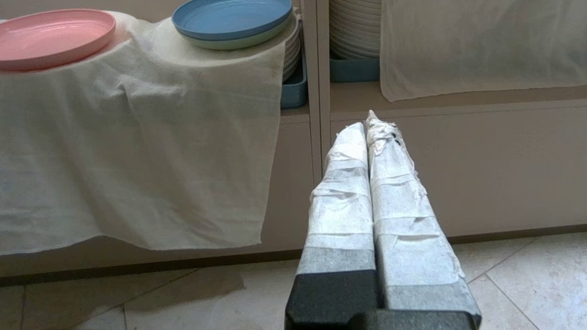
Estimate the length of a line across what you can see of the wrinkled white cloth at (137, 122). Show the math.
Physical span ≈ 37.8 cm
Endpoints: (137, 19), (137, 245)
Span in the image = 245 - 19 = 226 px
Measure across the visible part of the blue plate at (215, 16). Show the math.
Physical span ≈ 18.8 cm
Endpoints: (173, 23), (291, 6)
Span in the image = sqrt((291 - 173)^2 + (23 - 6)^2) = 119 px
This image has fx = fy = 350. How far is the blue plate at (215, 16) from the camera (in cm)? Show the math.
Distance = focal length * physical span / span in the image = 350 * 18.8 / 119 = 55.3 cm
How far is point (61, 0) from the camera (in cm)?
70.8
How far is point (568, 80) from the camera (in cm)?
59.0
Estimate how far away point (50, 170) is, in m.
0.509
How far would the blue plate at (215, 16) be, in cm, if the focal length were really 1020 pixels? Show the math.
Distance = focal length * physical span / span in the image = 1020 * 18.8 / 119 = 161.1 cm
